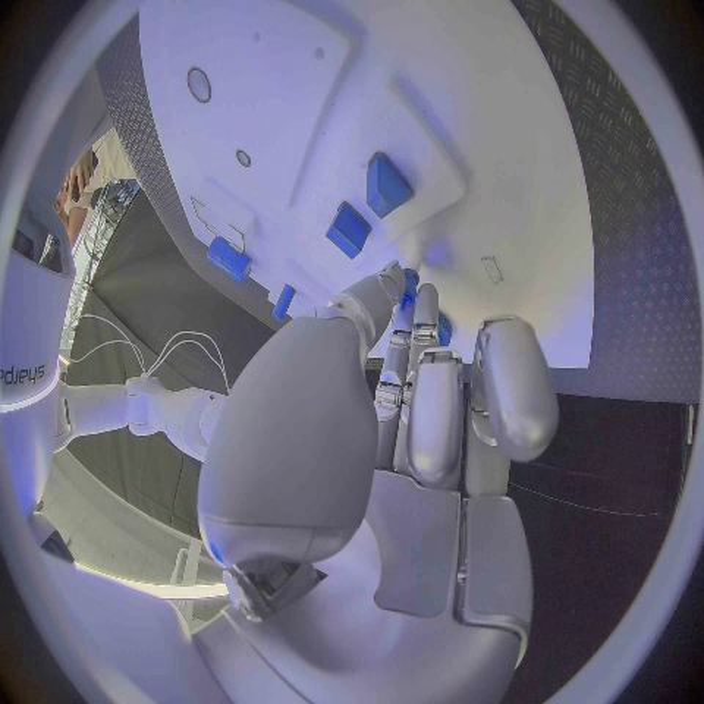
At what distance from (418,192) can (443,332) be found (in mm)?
102

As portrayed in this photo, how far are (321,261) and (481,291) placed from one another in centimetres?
13.5

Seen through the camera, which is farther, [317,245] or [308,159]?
[317,245]

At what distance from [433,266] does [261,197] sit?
0.450ft

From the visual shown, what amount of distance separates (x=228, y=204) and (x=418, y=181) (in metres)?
0.171

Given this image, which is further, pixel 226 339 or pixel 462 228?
pixel 226 339

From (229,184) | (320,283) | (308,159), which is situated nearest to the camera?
(308,159)

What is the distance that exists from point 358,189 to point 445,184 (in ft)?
0.150

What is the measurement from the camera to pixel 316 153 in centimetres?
8.5

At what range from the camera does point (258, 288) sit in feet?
1.225

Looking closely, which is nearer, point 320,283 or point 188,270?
point 320,283

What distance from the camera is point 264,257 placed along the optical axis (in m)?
0.224

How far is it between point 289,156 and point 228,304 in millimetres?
1265

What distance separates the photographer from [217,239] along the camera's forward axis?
21.4cm

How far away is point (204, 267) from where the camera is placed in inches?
16.98

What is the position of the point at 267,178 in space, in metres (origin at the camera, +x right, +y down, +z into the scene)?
(-0.060, -0.096, 0.108)

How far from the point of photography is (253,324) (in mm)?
1157

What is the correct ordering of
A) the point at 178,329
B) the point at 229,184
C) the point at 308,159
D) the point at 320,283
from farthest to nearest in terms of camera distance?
the point at 178,329
the point at 320,283
the point at 229,184
the point at 308,159

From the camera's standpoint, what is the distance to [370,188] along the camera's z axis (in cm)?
7.7

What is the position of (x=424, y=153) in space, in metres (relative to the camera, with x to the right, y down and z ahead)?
(0.029, -0.068, 0.065)

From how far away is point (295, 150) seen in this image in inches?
3.32

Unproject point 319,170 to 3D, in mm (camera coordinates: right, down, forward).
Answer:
(-21, -83, 94)

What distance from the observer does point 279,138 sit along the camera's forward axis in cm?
8.0
